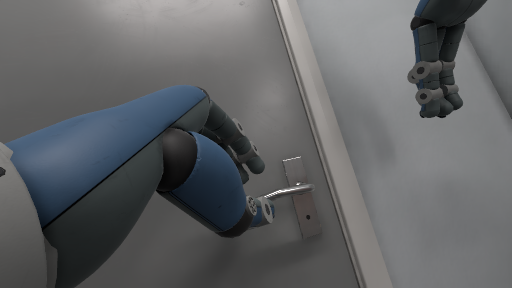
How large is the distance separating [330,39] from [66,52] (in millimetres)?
562

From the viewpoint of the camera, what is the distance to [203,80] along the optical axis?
40.0 centimetres

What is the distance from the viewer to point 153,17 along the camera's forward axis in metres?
0.41

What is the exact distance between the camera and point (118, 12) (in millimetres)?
402

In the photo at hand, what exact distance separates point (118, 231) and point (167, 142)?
0.154ft

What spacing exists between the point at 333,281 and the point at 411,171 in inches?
11.57

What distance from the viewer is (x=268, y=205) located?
22.0 cm

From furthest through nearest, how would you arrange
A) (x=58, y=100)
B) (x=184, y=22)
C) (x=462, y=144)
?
(x=462, y=144), (x=184, y=22), (x=58, y=100)

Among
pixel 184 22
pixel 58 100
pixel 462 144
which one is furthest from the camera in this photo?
pixel 462 144

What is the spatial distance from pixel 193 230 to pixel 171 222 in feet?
0.13

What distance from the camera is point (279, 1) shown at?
1.572 ft

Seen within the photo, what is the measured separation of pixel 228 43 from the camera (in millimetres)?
434

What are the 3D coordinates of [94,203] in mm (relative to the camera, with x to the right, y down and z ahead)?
(-55, 20, 66)

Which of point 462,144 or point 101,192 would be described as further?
point 462,144

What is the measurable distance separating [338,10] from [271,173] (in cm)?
47.8

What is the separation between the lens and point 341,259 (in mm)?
364

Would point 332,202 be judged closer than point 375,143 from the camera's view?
Yes

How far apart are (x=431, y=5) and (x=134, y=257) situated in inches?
22.64

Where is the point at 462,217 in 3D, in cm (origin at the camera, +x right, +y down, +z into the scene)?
(46.1, 16.4, 43.5)

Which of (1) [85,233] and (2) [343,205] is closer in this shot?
(1) [85,233]

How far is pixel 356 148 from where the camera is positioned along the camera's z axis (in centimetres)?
42.6

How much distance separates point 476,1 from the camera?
276 millimetres

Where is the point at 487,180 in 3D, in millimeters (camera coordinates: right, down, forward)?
(564, 89, 475)
